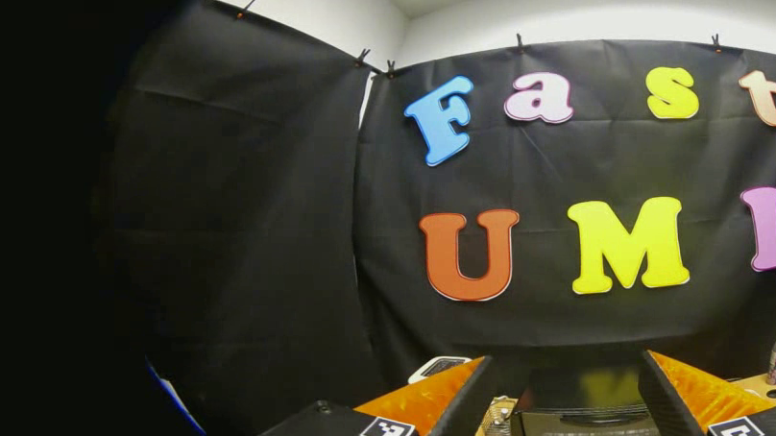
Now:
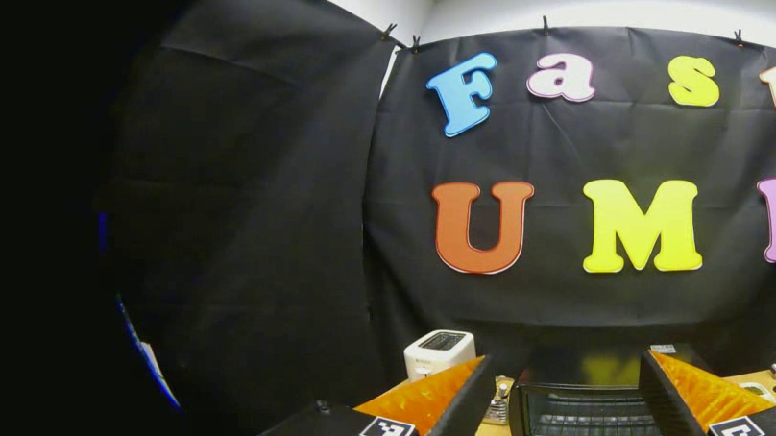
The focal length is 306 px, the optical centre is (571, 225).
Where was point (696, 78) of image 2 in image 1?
[675, 89]
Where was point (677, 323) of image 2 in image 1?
[669, 336]
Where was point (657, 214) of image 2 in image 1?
[642, 232]
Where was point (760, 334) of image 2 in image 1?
[751, 342]
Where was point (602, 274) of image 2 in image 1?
[592, 294]
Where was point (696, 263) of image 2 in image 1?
[684, 278]
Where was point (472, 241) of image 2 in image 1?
[462, 270]
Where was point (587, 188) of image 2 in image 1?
[571, 211]
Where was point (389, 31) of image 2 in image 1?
[363, 57]
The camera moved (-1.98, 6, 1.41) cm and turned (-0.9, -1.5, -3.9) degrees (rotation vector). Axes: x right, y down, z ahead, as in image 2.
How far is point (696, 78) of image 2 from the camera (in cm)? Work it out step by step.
In image 1: (675, 89)
Lens distortion: too large to triangulate
Depth ≈ 88.8 cm
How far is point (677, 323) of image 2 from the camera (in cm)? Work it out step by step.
In image 1: (669, 336)
Lens distortion: too large to triangulate
Depth ≈ 79.7 cm
